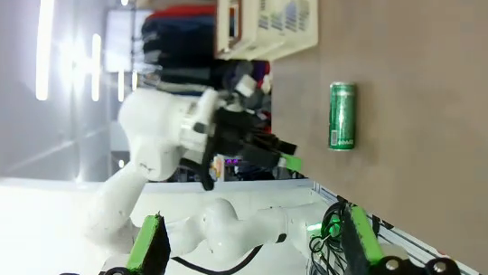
Query: What's the depth of the can in this frame? I need it in inches. Digits only.
Result: 23.8
Query: What's the depth of the Shopping basket in this frame? I need it in inches. Digits only.
Result: 28.8
Query: Can you estimate how long the can is? I need it in inches. Digits only.
Result: 5.0
Query: Is the can's width bigger than 1 inch?
Result: Yes
